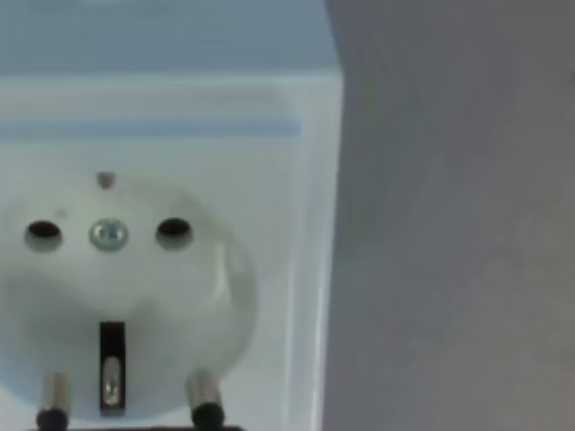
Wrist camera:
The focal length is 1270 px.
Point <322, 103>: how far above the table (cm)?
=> 4.2 cm
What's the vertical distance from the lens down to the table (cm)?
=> 18.6 cm
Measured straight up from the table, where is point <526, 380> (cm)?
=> 0.0 cm
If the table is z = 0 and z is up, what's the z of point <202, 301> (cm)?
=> 3.6 cm
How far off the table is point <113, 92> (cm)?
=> 4.3 cm
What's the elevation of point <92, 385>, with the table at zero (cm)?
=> 4.2 cm
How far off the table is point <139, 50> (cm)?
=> 3.5 cm
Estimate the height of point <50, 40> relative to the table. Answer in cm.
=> 3.3 cm
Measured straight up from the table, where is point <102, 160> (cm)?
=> 4.6 cm
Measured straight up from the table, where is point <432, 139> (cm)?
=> 0.0 cm
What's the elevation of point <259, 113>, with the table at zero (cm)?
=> 4.4 cm
